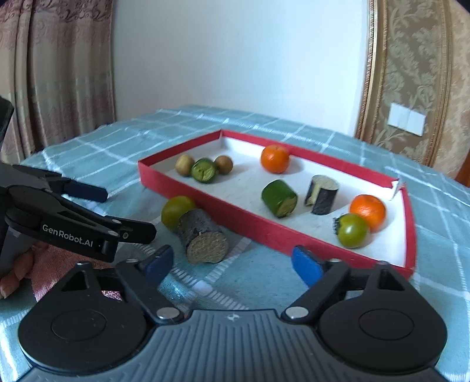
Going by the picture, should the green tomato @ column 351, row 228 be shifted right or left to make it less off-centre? left
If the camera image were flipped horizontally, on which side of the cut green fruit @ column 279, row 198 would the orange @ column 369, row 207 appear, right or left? left
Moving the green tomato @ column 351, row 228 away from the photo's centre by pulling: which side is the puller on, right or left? right
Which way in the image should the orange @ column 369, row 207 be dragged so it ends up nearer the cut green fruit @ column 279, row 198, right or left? left
